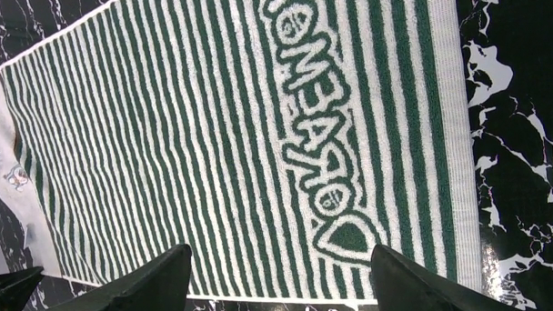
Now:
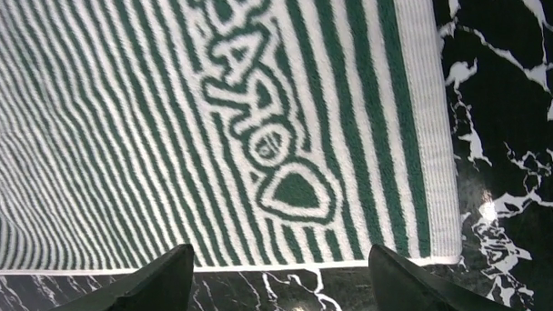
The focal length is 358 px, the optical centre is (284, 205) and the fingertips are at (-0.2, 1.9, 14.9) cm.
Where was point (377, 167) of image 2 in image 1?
[418, 224]
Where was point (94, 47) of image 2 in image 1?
[197, 111]
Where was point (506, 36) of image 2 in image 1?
[518, 143]
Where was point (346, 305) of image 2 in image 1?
out of view
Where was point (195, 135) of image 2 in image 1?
[269, 186]
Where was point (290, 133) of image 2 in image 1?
[351, 191]
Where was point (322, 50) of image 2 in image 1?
[384, 135]
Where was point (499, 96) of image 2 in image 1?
[513, 182]
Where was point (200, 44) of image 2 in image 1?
[288, 119]
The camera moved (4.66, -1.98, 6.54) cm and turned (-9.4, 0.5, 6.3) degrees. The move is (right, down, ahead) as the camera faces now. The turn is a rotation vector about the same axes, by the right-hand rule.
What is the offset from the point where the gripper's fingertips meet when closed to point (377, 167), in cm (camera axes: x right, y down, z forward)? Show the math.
Match in image 1: (418, 224)
Lens distortion: small
With the camera's turn undone = (418, 224) rotated by (9.4, -0.5, -6.3) degrees = (414, 150)
Parallax in x = 414 − 377 = 37 px
Pixels from centre = 414 − 284 = 130 px
Depth = (focal length × move right − pixels from centre × move ahead) ÷ parallax = (358 × 4.66 − 130 × 6.54) ÷ 37 = (1668.28 − 850.2) ÷ 37 = 818.08 ÷ 37 = 22.1 cm
Right of the camera = (x − centre x) × depth ÷ focal length = (377 − 284) × 22.1 ÷ 358 = 5.7 cm
Down from the camera = (y − centre y) × depth ÷ focal length = (167 − 205) × 22.1 ÷ 358 = -2.3 cm
From the fingertips = (right, down, depth) − fingertips = (5.7, -2.3, 22.1) − (-0.2, 1.9, 14.9) = (5.9, -4.2, 7.2) cm
Is that point where the fingertips would close? no
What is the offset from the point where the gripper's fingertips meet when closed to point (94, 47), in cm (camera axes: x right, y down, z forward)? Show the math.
Match in image 1: (197, 111)
Lens distortion: small
With the camera's turn undone = (197, 111) rotated by (9.4, -0.5, -6.3) degrees = (175, 56)
Parallax in x = 175 − 94 = 81 px
Pixels from centre = 175 − 284 = -109 px
Depth = (focal length × move right − pixels from centre × move ahead) ÷ parallax = (358 × 4.66 − (-109) × 6.54) ÷ 81 = (1668.28 − (-712.86)) ÷ 81 = 2381.14 ÷ 81 = 29.4 cm
Right of the camera ≈ -15.9 cm
Down from the camera ≈ -13.2 cm
From the fingertips = (right, down, depth) − fingertips = (-15.9, -13.2, 29.4) − (-0.2, 1.9, 14.9) = (-15.7, -15.1, 14.5) cm
Is that point where the fingertips would close? no
